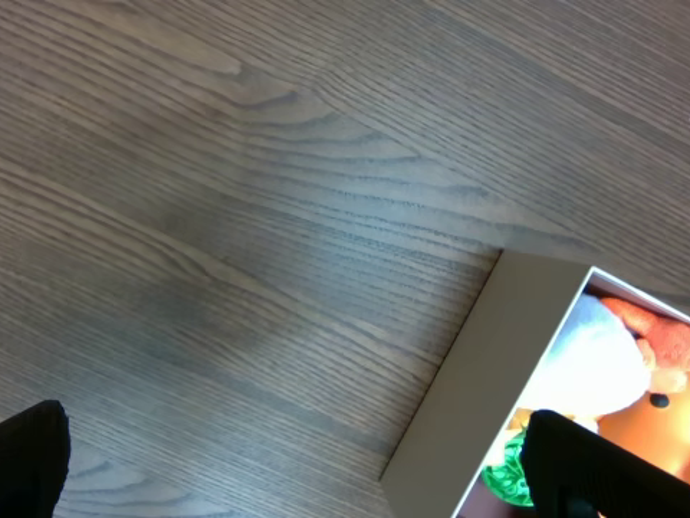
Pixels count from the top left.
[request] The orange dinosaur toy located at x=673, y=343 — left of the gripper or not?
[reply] no
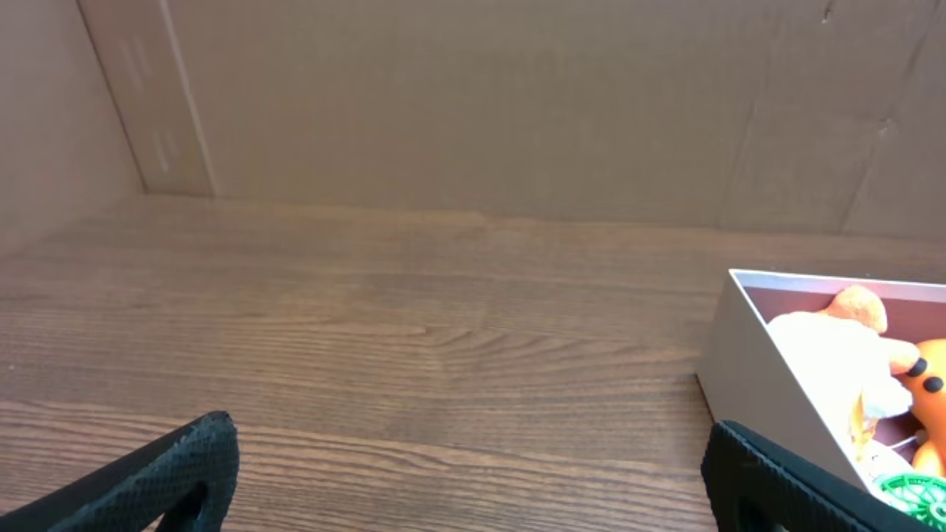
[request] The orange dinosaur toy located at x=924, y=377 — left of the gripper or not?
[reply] no
